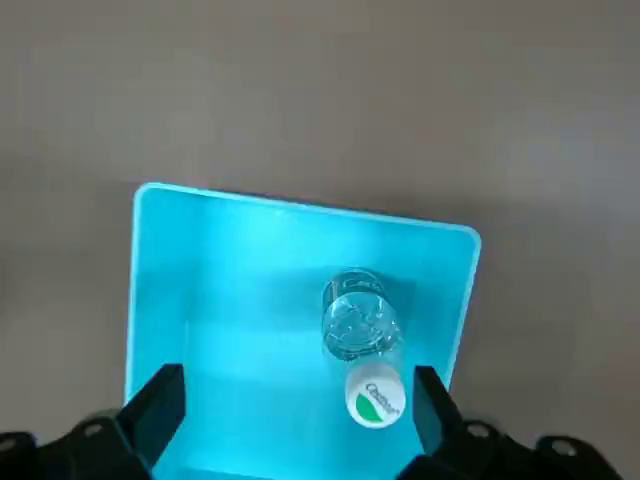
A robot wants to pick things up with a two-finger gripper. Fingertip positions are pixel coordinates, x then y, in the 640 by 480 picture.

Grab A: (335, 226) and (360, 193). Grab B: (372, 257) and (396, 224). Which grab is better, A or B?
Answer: A

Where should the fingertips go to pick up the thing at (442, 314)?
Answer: [[309, 221], [314, 186]]

